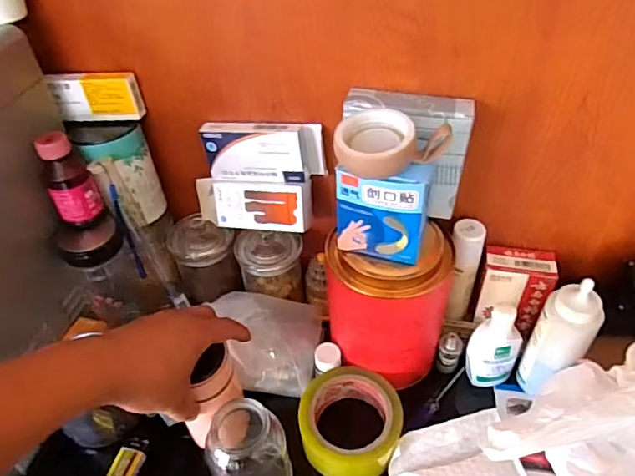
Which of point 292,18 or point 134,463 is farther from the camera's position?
point 134,463

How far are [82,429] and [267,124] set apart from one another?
0.371 meters

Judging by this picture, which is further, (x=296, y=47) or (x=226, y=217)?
(x=226, y=217)

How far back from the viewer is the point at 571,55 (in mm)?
413

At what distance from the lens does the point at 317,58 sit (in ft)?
1.522

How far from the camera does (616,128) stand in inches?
17.54

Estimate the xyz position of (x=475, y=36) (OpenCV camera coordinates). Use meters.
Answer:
(0.133, -0.170, 0.421)

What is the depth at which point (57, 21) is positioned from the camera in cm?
49.9

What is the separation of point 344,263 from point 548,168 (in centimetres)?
21.7

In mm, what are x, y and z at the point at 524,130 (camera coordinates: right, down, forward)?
(192, -100, 464)

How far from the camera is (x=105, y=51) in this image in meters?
0.514

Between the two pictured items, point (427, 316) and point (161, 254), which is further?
point (161, 254)

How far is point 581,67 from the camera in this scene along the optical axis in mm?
416

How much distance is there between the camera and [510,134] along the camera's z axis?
468mm

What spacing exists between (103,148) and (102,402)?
273 mm

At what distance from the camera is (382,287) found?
0.482m

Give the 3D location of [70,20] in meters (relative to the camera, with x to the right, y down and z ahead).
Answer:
(-0.245, -0.216, 0.496)

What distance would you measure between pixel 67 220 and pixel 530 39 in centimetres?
46.5

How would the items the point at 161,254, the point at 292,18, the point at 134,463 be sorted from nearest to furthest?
the point at 292,18
the point at 134,463
the point at 161,254

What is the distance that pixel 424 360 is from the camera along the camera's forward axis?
1.833 ft

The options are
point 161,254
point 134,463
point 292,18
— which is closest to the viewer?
point 292,18

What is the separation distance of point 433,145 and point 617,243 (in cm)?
26.5

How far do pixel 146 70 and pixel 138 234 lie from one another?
0.576 ft
